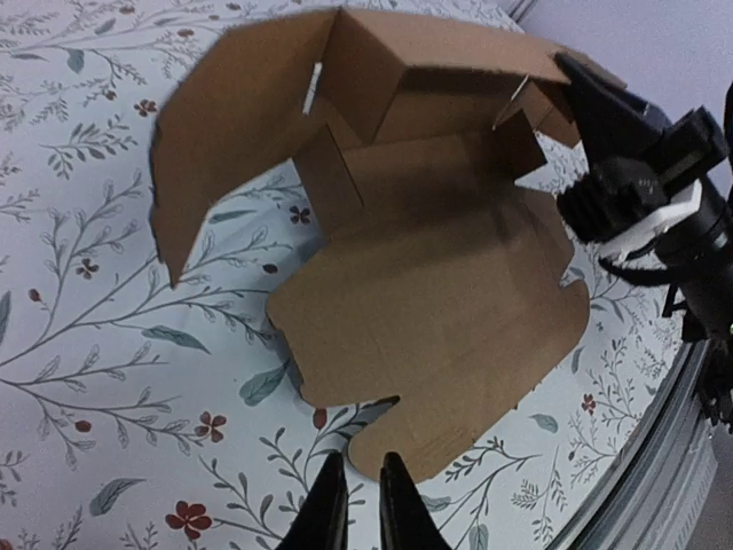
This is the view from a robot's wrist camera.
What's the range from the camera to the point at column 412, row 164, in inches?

9.5

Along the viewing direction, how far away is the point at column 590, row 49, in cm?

61.3

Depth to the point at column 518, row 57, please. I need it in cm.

16.1

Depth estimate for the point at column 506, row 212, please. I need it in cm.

27.4

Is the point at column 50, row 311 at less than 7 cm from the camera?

No.

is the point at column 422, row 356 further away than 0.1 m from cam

Yes.

